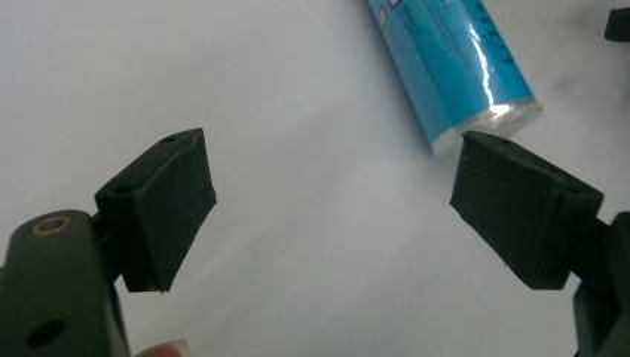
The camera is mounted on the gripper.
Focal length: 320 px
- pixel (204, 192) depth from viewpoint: 98 millimeters
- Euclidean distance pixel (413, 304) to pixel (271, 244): 84 millimeters
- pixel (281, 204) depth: 177 millimeters
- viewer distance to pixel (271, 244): 169 millimeters
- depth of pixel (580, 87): 259 millimeters
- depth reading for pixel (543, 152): 227 millimeters
